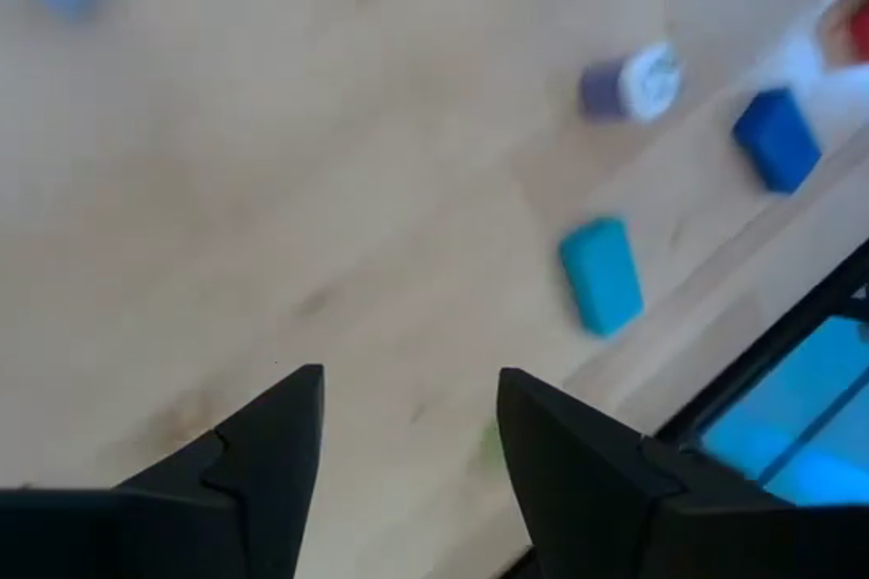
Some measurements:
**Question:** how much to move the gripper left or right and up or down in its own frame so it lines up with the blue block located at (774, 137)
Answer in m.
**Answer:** 0.246 metres to the right and 0.039 metres up.

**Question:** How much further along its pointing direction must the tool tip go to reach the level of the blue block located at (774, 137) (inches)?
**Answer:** 9.5 inches.

